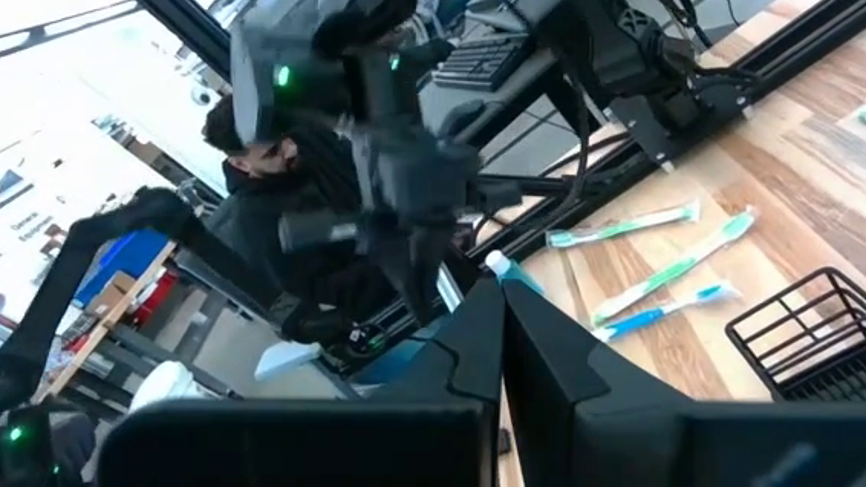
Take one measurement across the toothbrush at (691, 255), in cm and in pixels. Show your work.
Actual size: about 19.2 cm
Edge pixels: (593, 321), (755, 214)
Size in the image = sqrt((755 - 593)^2 + (321 - 214)^2) = 194 px
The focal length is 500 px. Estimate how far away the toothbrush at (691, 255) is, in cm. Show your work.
Depth = focal length * actual size / size in the image = 500 * 19.2 / 194 = 49.5 cm
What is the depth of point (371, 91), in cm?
35.0
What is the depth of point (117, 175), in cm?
384.7
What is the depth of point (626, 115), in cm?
71.4
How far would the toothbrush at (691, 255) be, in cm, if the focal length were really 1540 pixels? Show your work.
Depth = focal length * actual size / size in the image = 1540 * 19.2 / 194 = 152.4 cm
